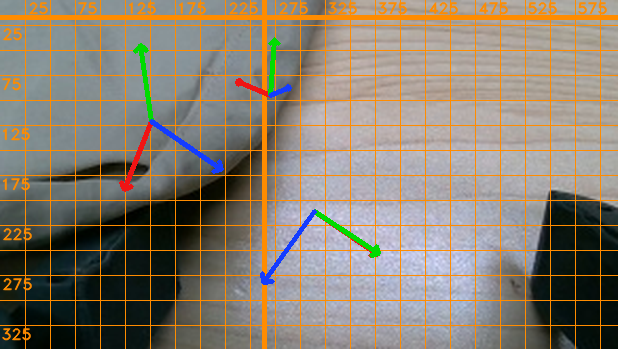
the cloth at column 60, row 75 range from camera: 116 millimeters
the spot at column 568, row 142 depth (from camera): 120 millimeters
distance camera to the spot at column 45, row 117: 106 millimeters
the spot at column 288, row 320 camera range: 98 millimeters
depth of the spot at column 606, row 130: 122 millimeters
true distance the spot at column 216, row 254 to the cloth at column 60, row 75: 60 millimeters
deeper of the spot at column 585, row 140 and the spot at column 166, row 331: the spot at column 585, row 140
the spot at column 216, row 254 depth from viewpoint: 106 millimeters
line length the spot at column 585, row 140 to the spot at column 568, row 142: 5 millimeters
